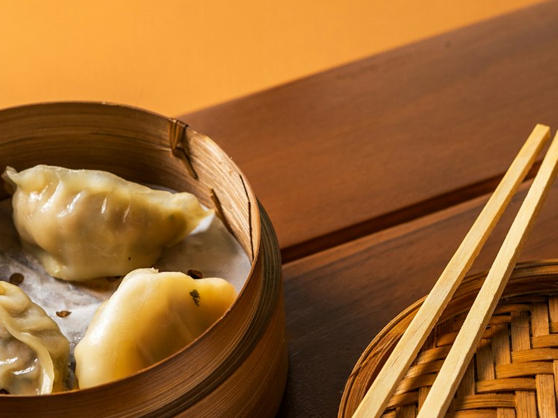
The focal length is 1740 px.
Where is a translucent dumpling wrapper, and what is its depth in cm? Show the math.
Pixel: (97, 221)
Edges: (13, 212), (192, 230)
Span in the image = sqrt((192 - 13)**2 + (230 - 212)**2) = 180 px
True span ~ 7.0 cm
Distance from the camera = focal length * true span / span in the image = 1740 * 7.0 / 180 = 67.7 cm
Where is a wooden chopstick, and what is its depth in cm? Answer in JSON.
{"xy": [372, 407], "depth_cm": 55.3}
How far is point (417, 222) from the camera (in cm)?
71.4
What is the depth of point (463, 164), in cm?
74.4
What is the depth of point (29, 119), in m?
0.694
